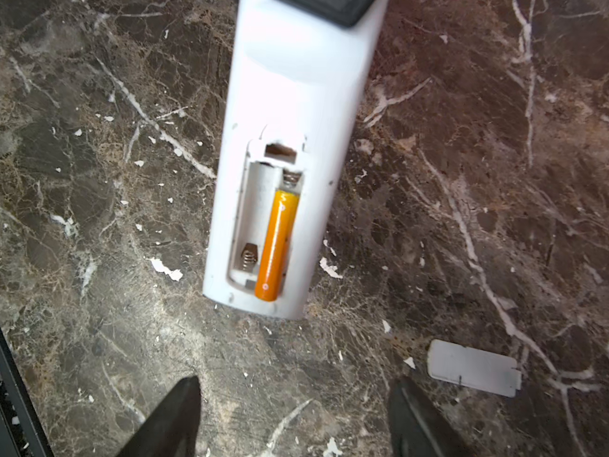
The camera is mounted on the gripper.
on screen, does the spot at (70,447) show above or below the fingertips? below
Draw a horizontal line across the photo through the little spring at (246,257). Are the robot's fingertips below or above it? below
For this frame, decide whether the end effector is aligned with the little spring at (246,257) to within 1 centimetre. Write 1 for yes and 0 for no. 0
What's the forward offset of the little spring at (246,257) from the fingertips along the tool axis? about 5.4 centimetres
